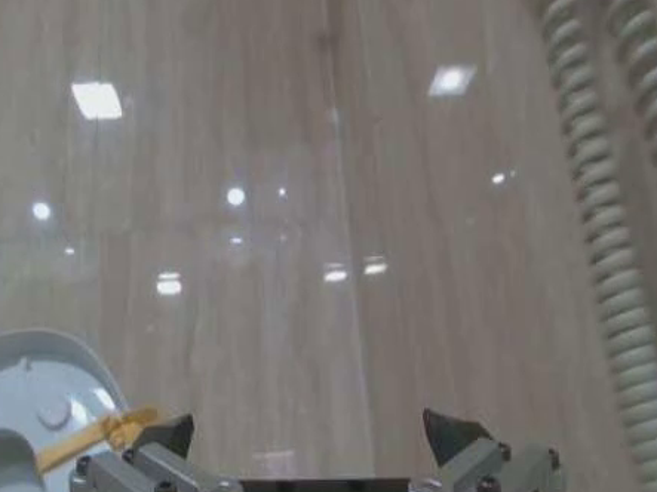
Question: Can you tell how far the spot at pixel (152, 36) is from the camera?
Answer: about 965 mm

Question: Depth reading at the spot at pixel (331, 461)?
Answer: about 726 mm

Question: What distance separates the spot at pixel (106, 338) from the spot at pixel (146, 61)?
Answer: about 438 mm

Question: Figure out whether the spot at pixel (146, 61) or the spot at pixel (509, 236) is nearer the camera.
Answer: the spot at pixel (509, 236)

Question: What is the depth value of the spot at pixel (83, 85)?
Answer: about 907 mm

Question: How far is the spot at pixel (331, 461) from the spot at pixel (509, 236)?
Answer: about 472 mm

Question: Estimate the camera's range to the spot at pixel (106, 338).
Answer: about 744 mm

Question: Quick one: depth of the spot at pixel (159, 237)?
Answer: about 825 mm

